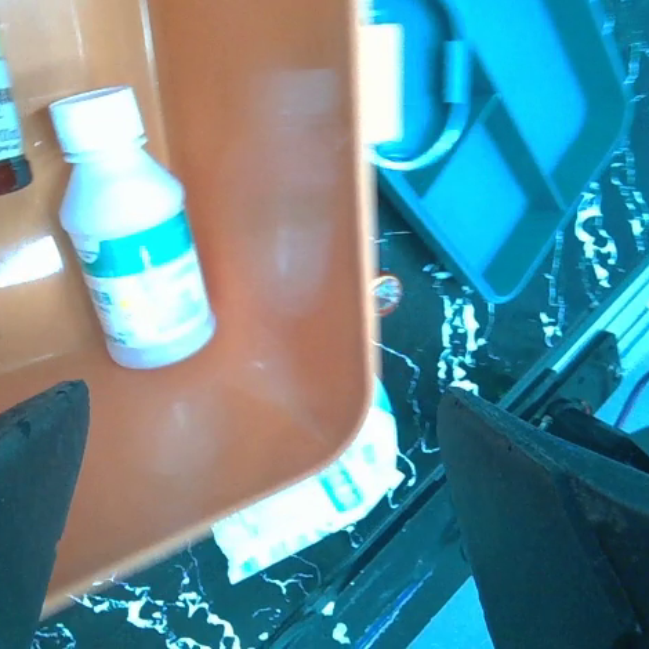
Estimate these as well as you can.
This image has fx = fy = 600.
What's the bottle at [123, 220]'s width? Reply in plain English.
Looks like 3.9 cm.

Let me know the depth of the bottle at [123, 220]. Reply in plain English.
It's roughly 20.2 cm from the lens.

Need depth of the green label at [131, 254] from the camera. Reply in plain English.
Its depth is about 20.6 cm.

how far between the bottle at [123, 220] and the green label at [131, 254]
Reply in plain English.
About 1.2 cm, straight-line.

